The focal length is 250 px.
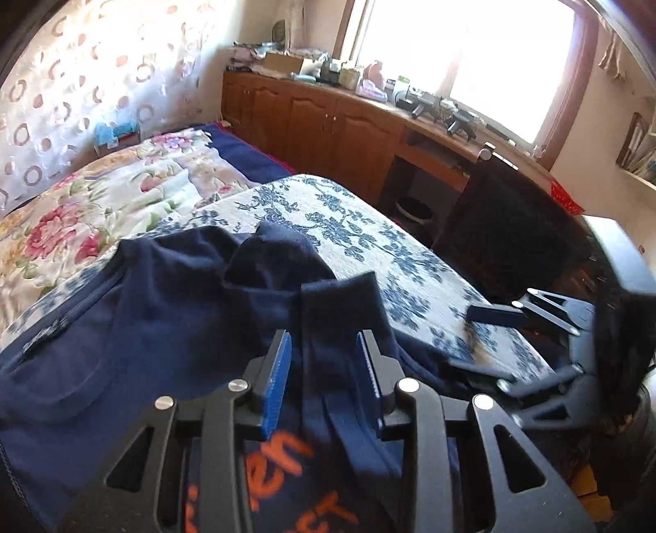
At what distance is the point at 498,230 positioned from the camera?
1.887 feet

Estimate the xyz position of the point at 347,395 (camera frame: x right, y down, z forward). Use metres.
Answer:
(0.012, 0.066, 0.124)

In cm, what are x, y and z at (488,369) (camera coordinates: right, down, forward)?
(10.9, 6.5, 13.4)

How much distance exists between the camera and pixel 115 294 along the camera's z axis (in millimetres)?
131

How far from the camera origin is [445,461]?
0.04m

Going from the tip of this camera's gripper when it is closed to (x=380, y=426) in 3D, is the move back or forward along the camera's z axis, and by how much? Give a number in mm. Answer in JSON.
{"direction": "back", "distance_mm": 66}

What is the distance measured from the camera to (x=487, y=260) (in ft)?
2.14

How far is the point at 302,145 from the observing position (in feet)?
4.33

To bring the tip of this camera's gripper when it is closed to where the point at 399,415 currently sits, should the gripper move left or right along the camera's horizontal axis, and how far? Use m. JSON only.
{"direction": "right", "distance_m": 0.023}

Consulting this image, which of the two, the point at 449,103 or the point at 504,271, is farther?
the point at 449,103

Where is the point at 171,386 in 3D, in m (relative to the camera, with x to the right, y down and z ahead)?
(-0.087, 0.064, 0.112)

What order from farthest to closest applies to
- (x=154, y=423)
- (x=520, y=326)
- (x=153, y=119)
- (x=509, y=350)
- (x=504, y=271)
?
(x=153, y=119)
(x=504, y=271)
(x=509, y=350)
(x=520, y=326)
(x=154, y=423)

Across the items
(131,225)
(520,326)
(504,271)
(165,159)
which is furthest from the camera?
(165,159)

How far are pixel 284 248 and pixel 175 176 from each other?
767 millimetres

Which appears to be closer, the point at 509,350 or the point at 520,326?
the point at 520,326

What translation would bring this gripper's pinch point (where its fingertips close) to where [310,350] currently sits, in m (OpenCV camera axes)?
(-0.008, 0.008, 0.003)

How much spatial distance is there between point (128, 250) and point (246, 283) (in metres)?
0.10

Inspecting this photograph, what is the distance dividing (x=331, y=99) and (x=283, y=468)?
1353mm

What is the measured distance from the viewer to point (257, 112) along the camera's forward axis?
1.39m

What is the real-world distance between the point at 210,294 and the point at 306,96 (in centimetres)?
136.0

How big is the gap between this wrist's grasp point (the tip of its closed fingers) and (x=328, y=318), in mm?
14

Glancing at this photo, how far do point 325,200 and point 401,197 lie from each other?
1.22 meters

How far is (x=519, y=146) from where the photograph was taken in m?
0.91

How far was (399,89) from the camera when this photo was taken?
1.06 meters

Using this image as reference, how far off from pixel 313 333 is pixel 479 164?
602mm

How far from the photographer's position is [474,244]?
655 mm

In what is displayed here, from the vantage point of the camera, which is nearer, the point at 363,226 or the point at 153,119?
the point at 363,226
